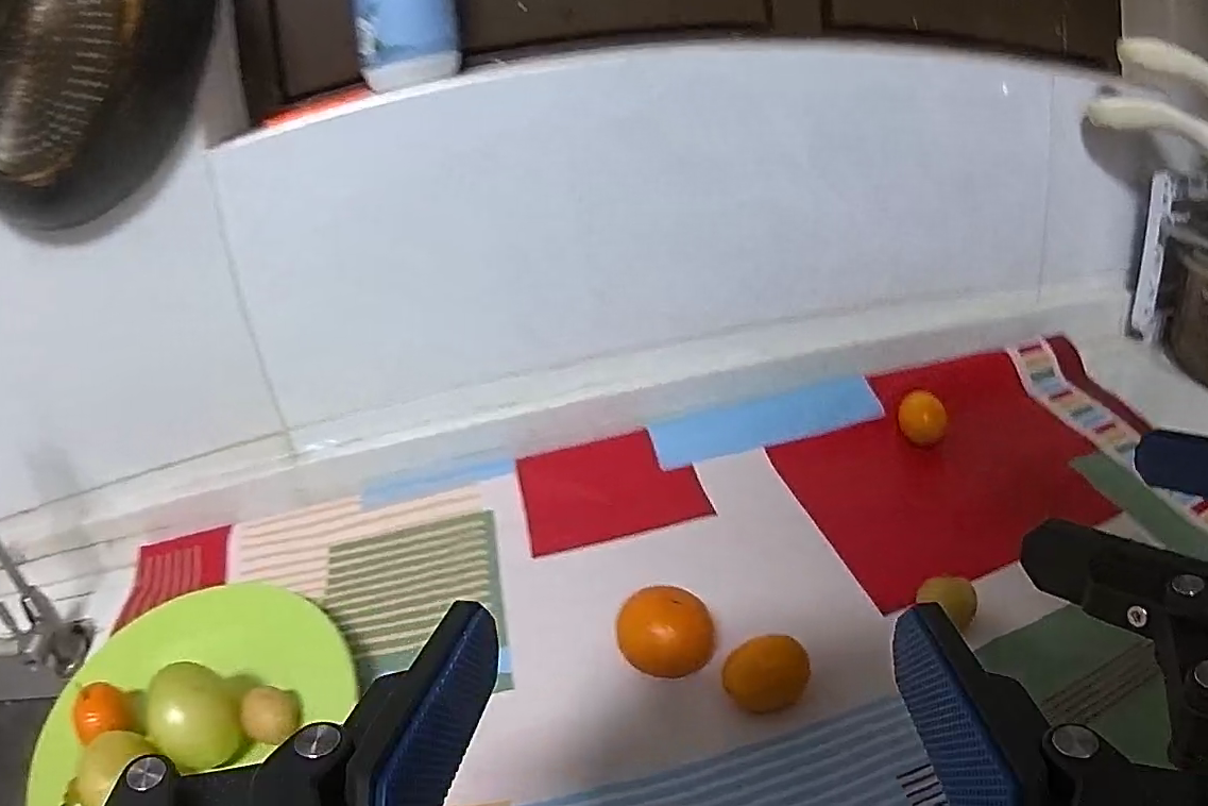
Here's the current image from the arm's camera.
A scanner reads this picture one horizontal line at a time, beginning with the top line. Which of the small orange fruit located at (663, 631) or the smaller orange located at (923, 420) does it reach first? the smaller orange
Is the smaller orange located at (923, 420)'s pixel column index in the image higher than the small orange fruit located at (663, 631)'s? yes
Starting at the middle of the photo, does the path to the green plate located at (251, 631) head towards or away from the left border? towards
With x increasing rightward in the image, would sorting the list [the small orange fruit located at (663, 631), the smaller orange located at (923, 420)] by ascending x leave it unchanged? yes
